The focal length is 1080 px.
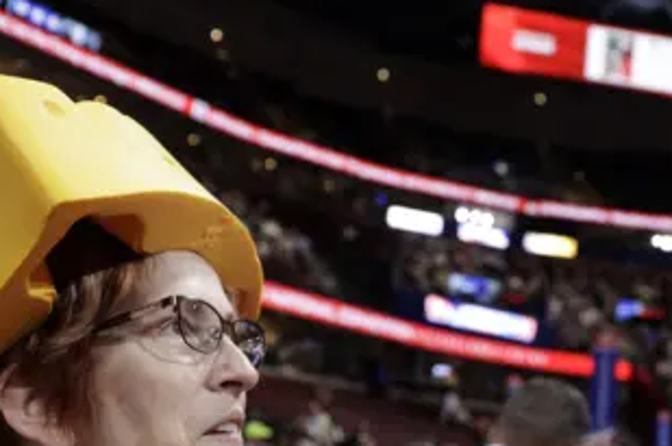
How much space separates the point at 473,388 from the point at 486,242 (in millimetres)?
5843

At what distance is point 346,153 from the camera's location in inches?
1065

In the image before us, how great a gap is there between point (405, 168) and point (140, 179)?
27.3 metres

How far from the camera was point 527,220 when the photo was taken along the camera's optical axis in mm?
29636

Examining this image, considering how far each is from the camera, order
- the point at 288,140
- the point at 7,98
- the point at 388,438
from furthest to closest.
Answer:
the point at 288,140 → the point at 388,438 → the point at 7,98

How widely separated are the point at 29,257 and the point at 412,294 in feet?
74.4

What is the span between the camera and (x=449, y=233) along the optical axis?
28261mm

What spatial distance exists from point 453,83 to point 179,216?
30.2 meters

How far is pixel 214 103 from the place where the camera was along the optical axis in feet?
79.9

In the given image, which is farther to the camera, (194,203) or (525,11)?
(525,11)

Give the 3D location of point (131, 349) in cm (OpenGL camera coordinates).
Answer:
(-21, -13, -115)

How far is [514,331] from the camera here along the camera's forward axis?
23814 mm

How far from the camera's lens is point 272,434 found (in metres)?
15.4

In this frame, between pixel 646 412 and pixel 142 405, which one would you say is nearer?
pixel 142 405

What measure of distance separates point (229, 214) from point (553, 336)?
2367cm

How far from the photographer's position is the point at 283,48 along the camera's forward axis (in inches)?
1084

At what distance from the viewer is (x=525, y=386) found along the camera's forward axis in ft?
9.49

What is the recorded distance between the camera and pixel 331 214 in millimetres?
26431

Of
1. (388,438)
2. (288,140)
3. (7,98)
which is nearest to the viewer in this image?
(7,98)

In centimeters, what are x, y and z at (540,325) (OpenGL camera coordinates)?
(463, -231, -2415)

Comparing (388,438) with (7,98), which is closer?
(7,98)

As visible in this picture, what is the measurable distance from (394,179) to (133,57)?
25.3 ft

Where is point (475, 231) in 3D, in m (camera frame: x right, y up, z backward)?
(3.72, -0.23, -28.77)
